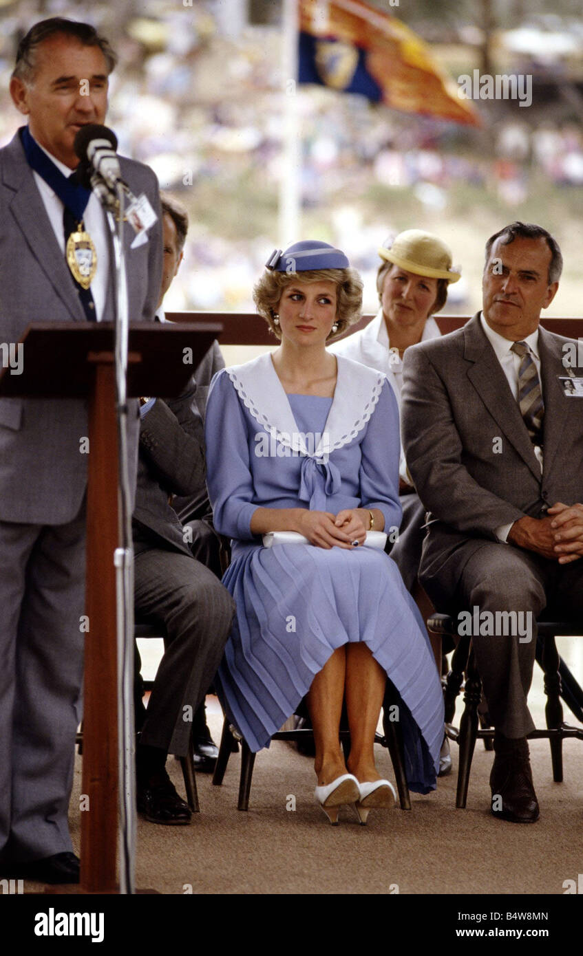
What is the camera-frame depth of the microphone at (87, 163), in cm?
383.2
